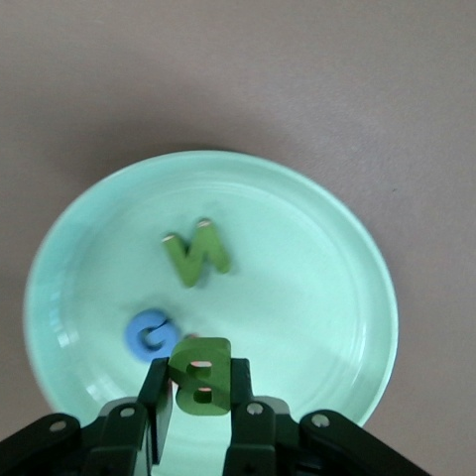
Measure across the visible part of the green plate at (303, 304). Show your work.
Physical span ≈ 18.7 cm
Edges: (27, 287), (392, 287)
Span in the image = 392 − 27 = 365 px
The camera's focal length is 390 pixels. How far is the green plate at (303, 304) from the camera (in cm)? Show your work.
Depth = focal length × physical span ÷ span in the image = 390 × 18.7 ÷ 365 = 20.0 cm
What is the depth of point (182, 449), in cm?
23.6
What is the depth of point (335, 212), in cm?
18.6
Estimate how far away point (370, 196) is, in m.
0.206
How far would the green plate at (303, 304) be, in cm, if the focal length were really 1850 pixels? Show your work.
Depth = focal length × physical span ÷ span in the image = 1850 × 18.7 ÷ 365 = 94.8 cm
